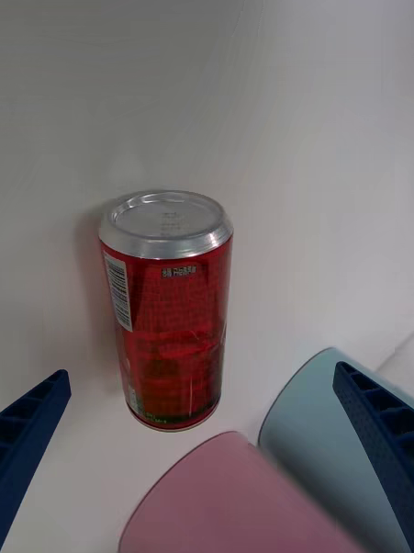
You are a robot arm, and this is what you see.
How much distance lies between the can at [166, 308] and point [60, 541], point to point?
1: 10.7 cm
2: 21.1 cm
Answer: 2: 21.1 cm
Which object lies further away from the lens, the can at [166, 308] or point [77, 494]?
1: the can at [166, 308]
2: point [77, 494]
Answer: 2: point [77, 494]
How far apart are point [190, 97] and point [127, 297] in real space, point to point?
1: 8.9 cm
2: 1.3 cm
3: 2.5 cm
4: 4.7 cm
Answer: 1: 8.9 cm
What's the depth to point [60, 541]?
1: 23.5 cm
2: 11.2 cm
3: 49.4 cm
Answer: 1: 23.5 cm
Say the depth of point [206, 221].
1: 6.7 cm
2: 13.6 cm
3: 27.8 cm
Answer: 2: 13.6 cm
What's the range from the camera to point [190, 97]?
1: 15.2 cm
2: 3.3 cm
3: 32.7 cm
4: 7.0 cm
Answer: 1: 15.2 cm
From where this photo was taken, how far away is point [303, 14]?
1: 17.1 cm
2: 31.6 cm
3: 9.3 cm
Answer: 1: 17.1 cm
